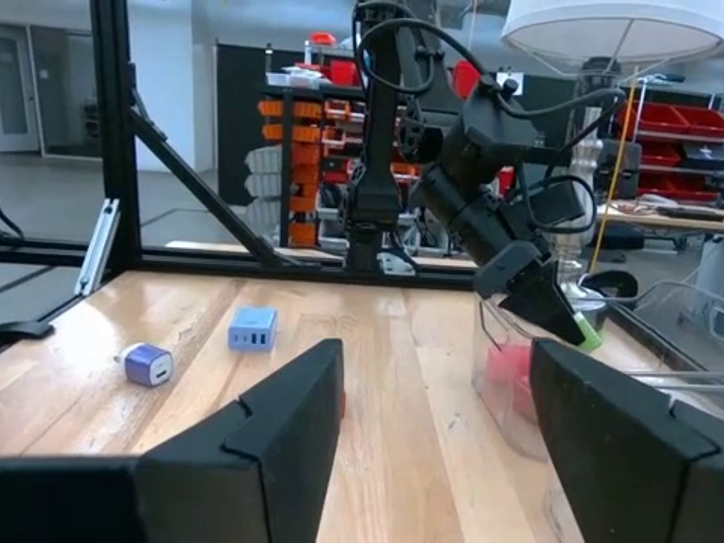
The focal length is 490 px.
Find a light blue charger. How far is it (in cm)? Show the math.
Pixel: (254, 325)
Edges: (230, 328), (275, 328)
Size in the image = 275 − 230 = 45 px
Real size ≈ 4.7 cm
Distance from the camera = focal length × real size ÷ size in the image = 490 × 4.7 ÷ 45 = 51.2 cm
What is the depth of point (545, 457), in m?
0.388
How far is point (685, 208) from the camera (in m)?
2.417
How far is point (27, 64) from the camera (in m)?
4.729
